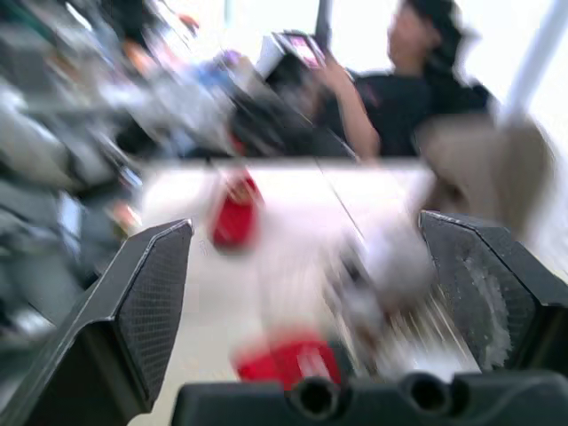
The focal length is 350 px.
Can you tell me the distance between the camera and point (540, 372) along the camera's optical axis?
0.05 m

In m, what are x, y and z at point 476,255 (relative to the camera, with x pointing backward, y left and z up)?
(-0.076, -0.042, -0.009)

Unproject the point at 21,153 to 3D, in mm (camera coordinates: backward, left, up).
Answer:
(-367, 282, 63)

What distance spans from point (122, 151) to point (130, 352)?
1.354ft

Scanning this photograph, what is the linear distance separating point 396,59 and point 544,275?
3.731 feet

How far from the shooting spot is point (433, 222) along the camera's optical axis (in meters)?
0.10

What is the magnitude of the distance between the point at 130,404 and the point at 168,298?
2.3 cm

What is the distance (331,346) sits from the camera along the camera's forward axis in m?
0.22

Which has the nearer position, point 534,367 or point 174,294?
point 534,367

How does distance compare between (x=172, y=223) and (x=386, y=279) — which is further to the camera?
(x=386, y=279)

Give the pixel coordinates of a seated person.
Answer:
(399, 98)

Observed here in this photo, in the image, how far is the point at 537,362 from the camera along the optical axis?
62mm

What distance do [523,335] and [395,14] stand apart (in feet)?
3.79

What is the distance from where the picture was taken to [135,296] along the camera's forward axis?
0.07 meters

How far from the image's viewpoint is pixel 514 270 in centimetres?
6.6

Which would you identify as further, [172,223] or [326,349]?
[326,349]

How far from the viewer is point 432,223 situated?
0.326ft

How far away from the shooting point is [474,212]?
235mm
